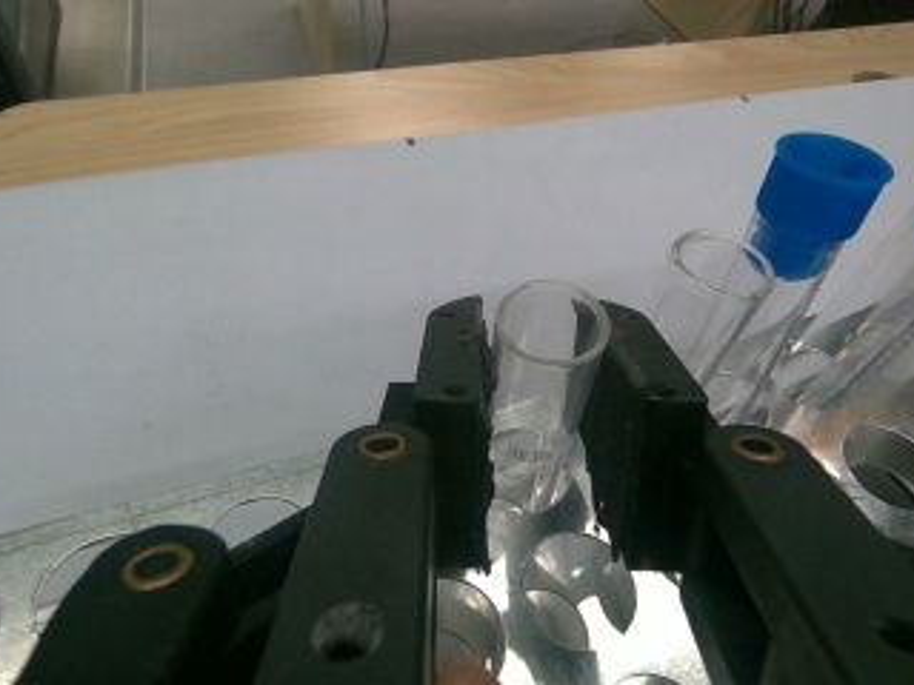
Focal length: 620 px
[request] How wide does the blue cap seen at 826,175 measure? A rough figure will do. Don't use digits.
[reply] Fourteen millimetres.
